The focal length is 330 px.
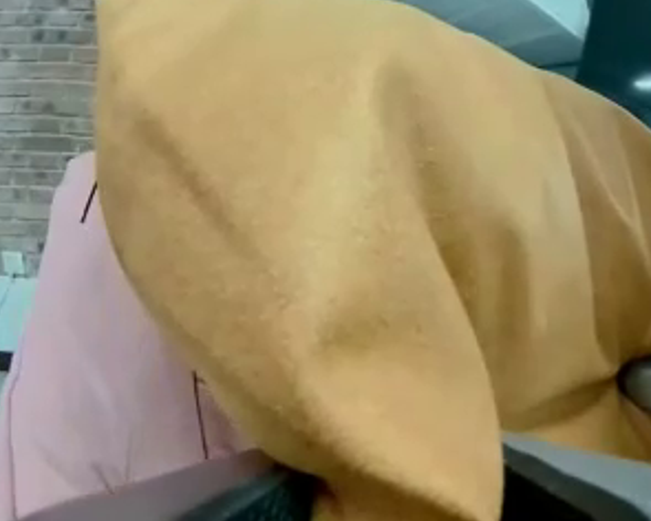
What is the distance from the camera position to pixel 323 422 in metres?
0.07

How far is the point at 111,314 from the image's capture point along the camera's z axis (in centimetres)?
25.3

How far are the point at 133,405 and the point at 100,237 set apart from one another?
139mm

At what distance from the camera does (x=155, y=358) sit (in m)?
0.27

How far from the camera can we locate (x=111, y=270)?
0.27 metres

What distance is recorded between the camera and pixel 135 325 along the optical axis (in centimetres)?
26.7

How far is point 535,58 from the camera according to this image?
90.6 centimetres

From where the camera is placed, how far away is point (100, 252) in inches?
10.45

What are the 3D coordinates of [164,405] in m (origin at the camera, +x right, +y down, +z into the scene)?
(-0.137, 0.116, 0.260)

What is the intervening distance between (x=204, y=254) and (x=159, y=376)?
0.784 feet

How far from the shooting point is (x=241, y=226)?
0.256 feet

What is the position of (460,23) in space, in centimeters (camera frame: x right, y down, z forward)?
(38.7, -76.2, 86.9)

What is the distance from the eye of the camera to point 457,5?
760 millimetres

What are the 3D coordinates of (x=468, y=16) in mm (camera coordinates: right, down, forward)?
(388, -737, 803)

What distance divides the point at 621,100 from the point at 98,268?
1.09 meters

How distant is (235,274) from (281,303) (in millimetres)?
14
